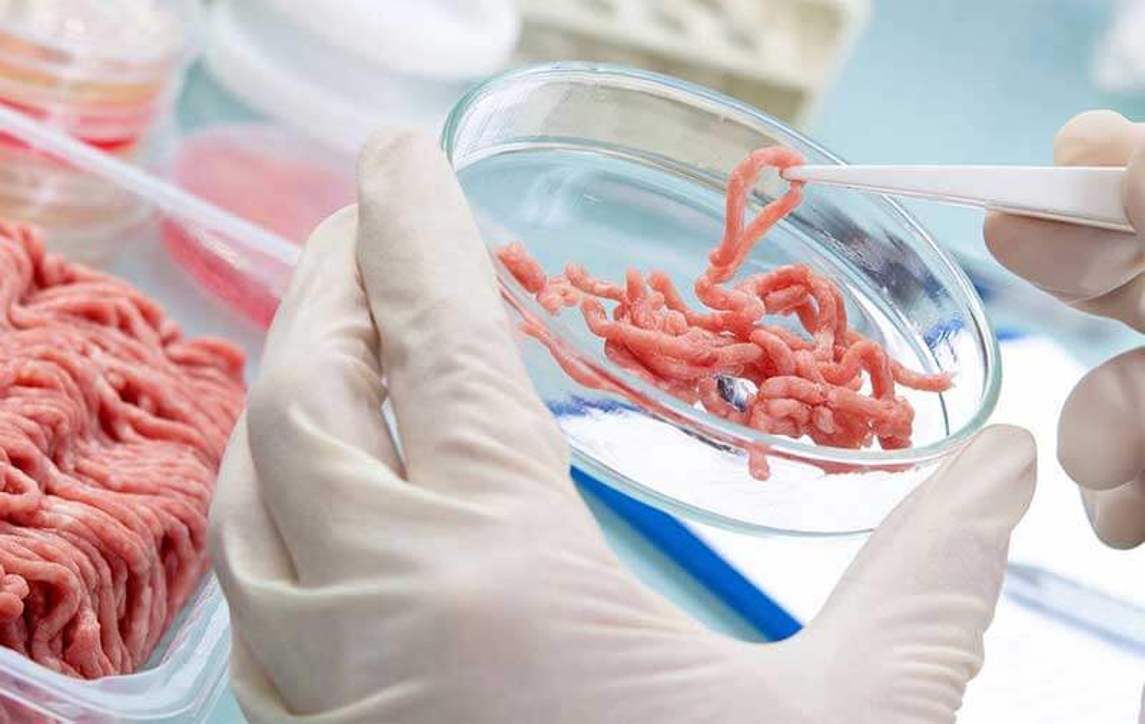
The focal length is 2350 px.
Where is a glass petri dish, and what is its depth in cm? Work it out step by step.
Pixel: (670, 218)
Endpoints: (477, 89), (928, 475)
Size in the image = sqrt((928 - 477)^2 + (475 - 89)^2) = 594 px
Actual size: about 9.6 cm
Depth = focal length * actual size / size in the image = 2350 * 9.6 / 594 = 38.0 cm
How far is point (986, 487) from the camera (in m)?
0.34
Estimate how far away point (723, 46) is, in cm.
58.0
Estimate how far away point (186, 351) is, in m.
0.42
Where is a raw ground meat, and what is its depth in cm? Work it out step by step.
Pixel: (737, 335)
Endpoints: (497, 253), (939, 391)
Size in the image = sqrt((939 - 497)^2 + (391 - 253)^2) = 463 px
Actual size: about 6.8 cm
Depth = focal length * actual size / size in the image = 2350 * 6.8 / 463 = 34.5 cm
